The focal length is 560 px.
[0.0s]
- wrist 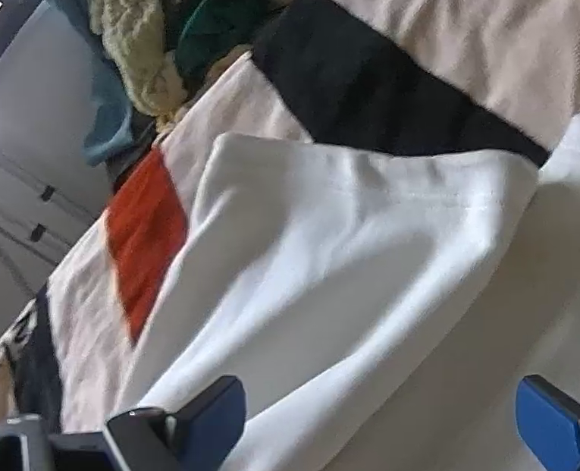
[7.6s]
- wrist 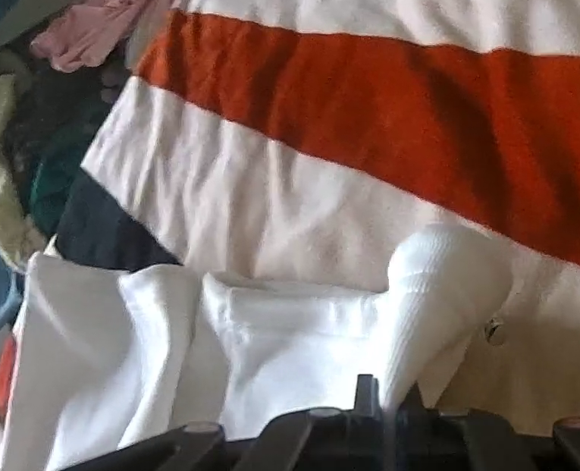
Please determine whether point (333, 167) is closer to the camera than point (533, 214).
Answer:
No.
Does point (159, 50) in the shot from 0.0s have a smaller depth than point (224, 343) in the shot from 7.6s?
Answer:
No.
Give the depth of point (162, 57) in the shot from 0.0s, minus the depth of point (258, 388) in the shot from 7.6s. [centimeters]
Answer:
82.2 cm.
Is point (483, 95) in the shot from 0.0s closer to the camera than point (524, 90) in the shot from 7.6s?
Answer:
No.
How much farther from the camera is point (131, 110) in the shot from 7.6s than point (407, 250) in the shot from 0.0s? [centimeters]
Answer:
29.8 cm.
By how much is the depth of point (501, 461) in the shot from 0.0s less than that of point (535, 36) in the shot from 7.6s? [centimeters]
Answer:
5.4 cm.
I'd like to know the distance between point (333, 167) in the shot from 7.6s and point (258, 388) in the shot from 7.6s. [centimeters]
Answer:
12.5 cm.
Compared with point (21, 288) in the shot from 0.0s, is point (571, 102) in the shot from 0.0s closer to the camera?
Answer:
Yes.
